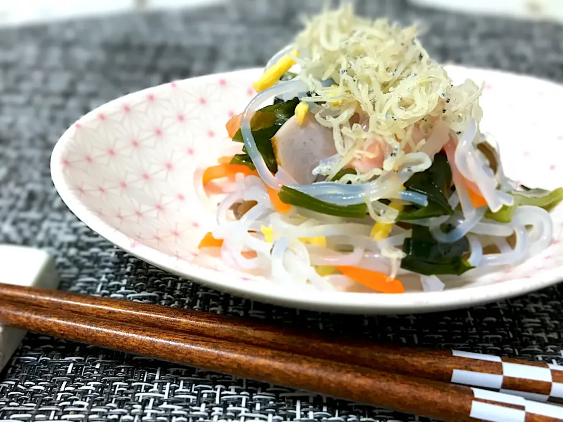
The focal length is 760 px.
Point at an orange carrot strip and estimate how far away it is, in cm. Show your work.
Pixel: (372, 279)
Endpoints: (335, 266), (404, 290)
Apparent size = sqrt((404 - 335)**2 + (290 - 266)**2) = 73 px
Actual size ~ 2.2 cm
Distance from the camera = focal length * actual size / apparent size = 760 * 2.2 / 73 = 22.9 cm
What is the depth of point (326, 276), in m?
0.235
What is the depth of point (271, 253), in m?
0.237
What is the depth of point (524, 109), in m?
0.287
